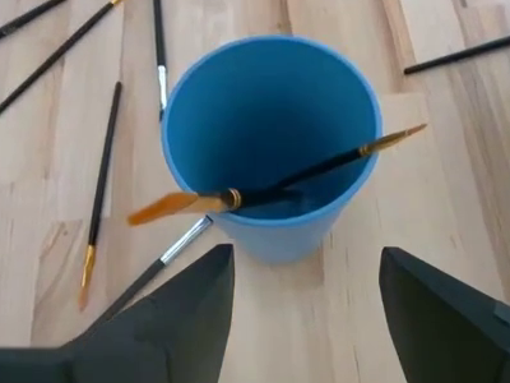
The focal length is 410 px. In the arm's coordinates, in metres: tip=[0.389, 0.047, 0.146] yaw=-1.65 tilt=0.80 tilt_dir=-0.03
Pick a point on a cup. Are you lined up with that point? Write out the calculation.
Cup: at (269, 139)
Where the gripper would land, going straight down: (302, 345)
Gap right in the picture ~ -0.017 m
Gap up in the picture ~ 0.100 m
Picture right, in the arm's axes = (cos(yaw), sin(yaw)) = (cos(-1.65), sin(-1.65)) = (-0.079, -0.997)
Picture up, in the arm's axes = (-sin(yaw), cos(yaw)) = (0.997, -0.079)
Move = gap right * picture right + gap up * picture up = -0.017 * (-0.079, -0.997) + 0.100 * (0.997, -0.079) = (0.101, 0.009) m
New position = tip + move = (0.389, 0.047) + (0.101, 0.009) = (0.490, 0.056) m
Length of the move = sqrt(0.101**2 + 0.009**2) = 0.101 m
Lined up (within 0.02 m)? 0.101 >= 0.02, so no
